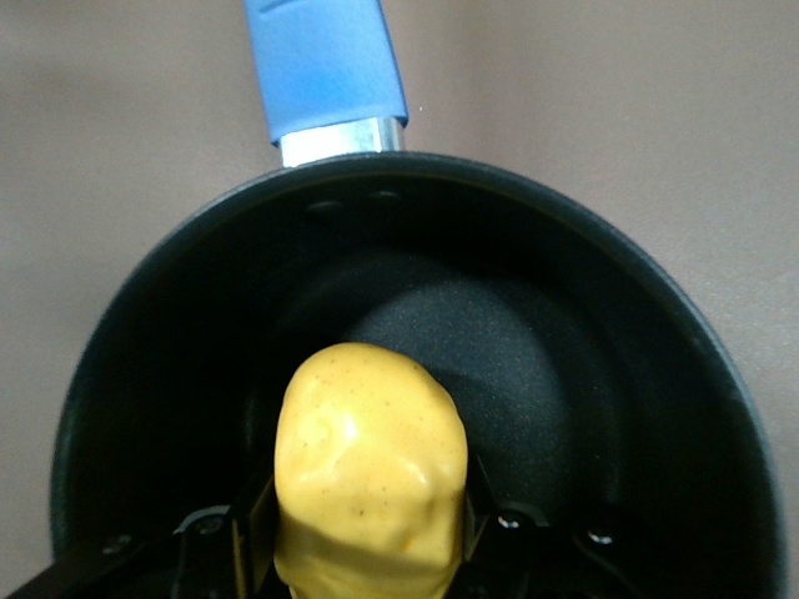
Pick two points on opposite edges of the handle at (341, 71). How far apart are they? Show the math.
Real size ≈ 3.6 cm
Edge pixels: (258, 85), (396, 62)
Apparent size = sqrt((396 - 258)^2 + (85 - 62)^2) = 140 px
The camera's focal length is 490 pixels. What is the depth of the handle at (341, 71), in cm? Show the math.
Distance from the camera = focal length * real size / apparent size = 490 * 3.6 / 140 = 12.6 cm
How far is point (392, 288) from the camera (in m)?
0.194
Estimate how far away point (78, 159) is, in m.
0.235
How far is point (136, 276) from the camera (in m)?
0.119
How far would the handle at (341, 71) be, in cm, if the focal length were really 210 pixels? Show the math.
Distance from the camera = focal length * real size / apparent size = 210 * 3.6 / 140 = 5.4 cm
